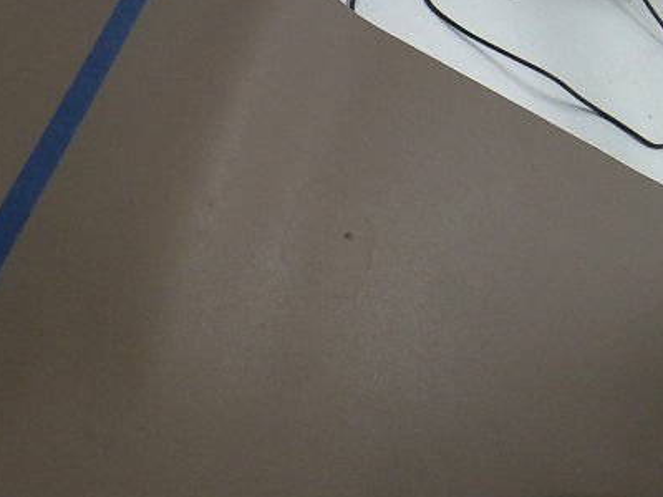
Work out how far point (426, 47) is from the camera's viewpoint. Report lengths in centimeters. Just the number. 54.2
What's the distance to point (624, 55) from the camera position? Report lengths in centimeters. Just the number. 64.2
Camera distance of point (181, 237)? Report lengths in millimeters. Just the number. 282
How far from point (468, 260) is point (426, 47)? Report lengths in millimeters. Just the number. 249
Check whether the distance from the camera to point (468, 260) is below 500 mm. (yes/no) Yes.
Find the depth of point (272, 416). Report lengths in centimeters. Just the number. 27.2
